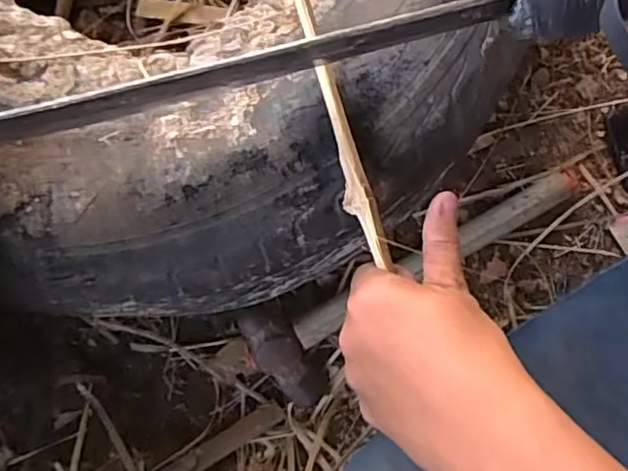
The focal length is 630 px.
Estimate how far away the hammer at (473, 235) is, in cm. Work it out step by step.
Edges: (242, 335), (576, 185)
Physical size across the line of sight: about 29.5 cm
Size in pixels = sqrt((576 - 242)^2 + (335 - 185)^2) = 366 px
Depth = focal length * physical size / size in pixels = 630 * 29.5 / 366 = 50.8 cm
